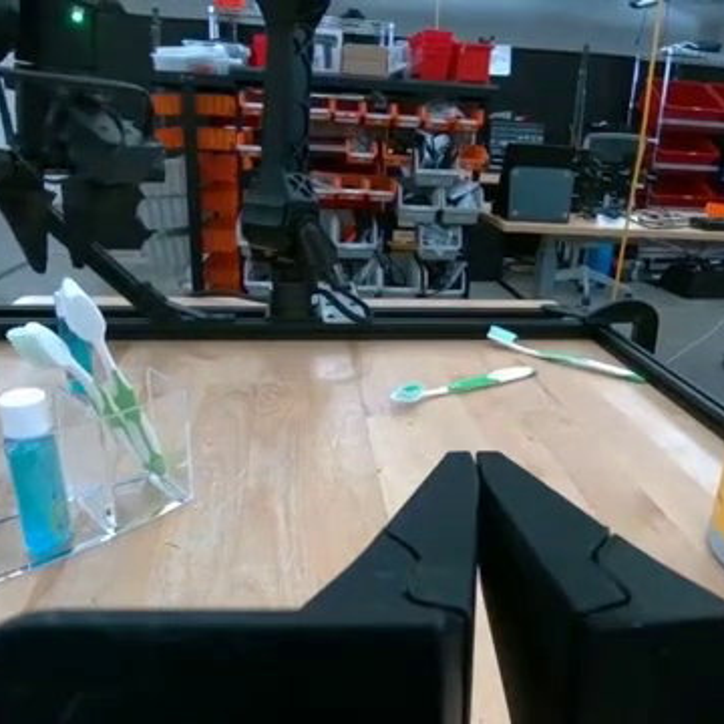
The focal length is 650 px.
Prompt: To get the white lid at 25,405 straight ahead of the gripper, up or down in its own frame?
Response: down

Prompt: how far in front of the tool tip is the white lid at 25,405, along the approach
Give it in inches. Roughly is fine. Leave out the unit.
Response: 8

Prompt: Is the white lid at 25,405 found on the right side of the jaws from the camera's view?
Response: nope

